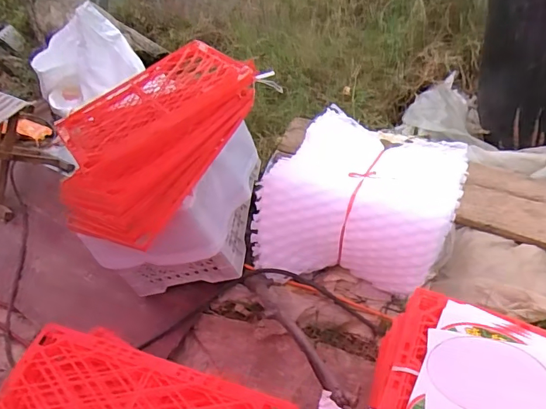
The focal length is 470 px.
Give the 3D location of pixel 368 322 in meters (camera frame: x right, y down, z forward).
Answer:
(0.204, 0.253, 0.993)

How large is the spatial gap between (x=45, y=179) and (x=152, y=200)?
85.0cm

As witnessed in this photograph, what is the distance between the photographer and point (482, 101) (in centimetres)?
154.9

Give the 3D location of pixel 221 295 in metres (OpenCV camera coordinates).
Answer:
(-0.117, 0.206, 1.049)

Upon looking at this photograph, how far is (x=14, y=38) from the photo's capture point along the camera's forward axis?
245.4cm

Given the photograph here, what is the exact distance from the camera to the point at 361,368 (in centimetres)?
95.6

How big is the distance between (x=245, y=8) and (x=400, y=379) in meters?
2.036

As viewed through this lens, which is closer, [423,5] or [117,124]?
[117,124]

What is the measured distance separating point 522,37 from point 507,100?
7.38 inches

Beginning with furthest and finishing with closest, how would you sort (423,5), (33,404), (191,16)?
(191,16), (423,5), (33,404)

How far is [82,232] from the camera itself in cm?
96.0

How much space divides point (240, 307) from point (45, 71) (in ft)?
3.864

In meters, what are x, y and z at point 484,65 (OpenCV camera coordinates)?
(0.677, -0.446, 1.486)

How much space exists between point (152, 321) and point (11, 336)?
406 mm

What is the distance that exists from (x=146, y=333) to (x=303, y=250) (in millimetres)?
428

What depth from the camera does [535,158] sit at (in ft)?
4.185

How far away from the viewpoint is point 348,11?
1825mm

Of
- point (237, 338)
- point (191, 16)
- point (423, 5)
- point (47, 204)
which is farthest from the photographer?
point (191, 16)

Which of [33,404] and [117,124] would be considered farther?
[117,124]

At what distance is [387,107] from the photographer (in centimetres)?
158.3

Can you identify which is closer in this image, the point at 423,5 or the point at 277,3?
the point at 423,5

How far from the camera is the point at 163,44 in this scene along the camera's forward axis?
93.08 inches

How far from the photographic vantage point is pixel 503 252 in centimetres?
106.6
